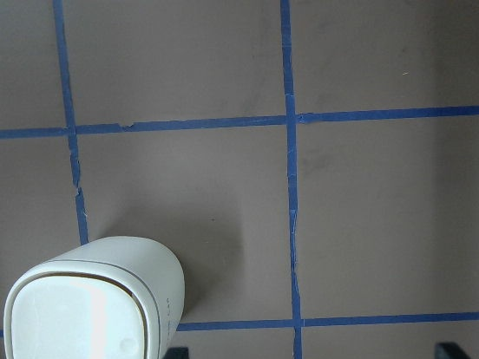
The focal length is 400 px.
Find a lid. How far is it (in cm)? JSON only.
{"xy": [78, 331], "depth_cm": 33.6}
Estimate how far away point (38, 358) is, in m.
0.341
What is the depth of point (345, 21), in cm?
42.1
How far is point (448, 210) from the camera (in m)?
0.455
